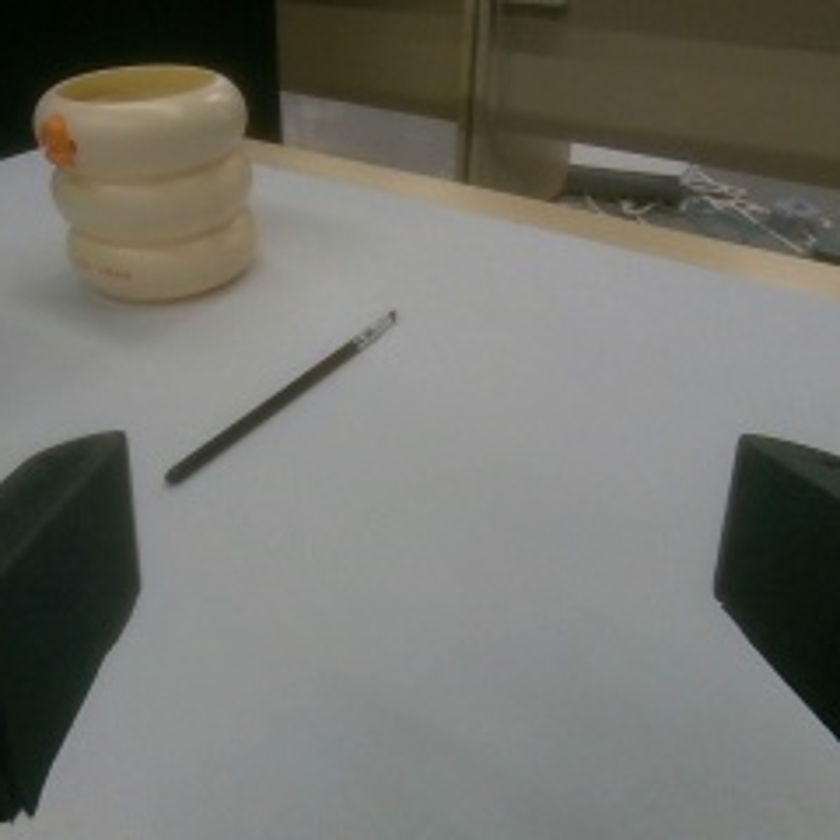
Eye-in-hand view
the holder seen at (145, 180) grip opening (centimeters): 10
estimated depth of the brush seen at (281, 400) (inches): 13
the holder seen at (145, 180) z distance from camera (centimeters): 36
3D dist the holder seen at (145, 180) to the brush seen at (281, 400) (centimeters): 13
